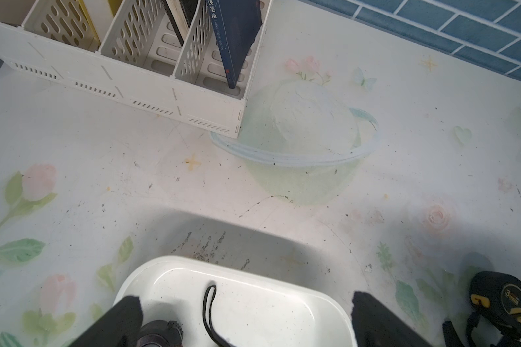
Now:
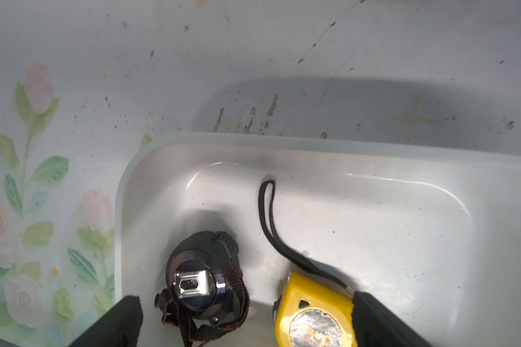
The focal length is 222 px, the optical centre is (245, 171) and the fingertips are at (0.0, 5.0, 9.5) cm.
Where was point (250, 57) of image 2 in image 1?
[213, 206]
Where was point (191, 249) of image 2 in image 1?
[152, 334]
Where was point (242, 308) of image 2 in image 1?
out of view
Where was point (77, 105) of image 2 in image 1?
[73, 203]
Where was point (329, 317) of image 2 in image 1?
out of view
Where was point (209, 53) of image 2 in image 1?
[189, 197]
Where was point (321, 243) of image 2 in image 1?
[238, 332]
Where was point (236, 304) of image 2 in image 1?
out of view
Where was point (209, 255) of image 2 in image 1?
[166, 340]
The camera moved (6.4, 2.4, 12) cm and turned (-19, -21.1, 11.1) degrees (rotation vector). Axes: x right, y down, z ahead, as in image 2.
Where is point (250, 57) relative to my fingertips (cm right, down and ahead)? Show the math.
In image 1: (213, 206)
Lens distortion: small, but non-square pixels can throw off triangulation
Estimated depth ≈ 17.3 cm
Right of the camera ≈ 0.3 cm
Down from the camera ≈ -8.3 cm
From the fingertips = (right, down, depth) - fingertips = (0.3, -8.3, 17.3) - (0.0, 5.0, 9.5) = (0.3, -13.3, 7.8) cm
Between the fingers? no
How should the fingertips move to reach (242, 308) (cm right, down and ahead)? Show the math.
In image 1: out of view, so can't triangulate
Estimated depth ≈ 15.5 cm
Right of the camera ≈ -0.2 cm
Down from the camera ≈ 8.9 cm
From the fingertips = (right, down, depth) - fingertips = (-0.2, 8.9, 15.5) - (0.0, 5.0, 9.5) = (-0.2, 3.9, 6.0) cm
Between the fingers? no
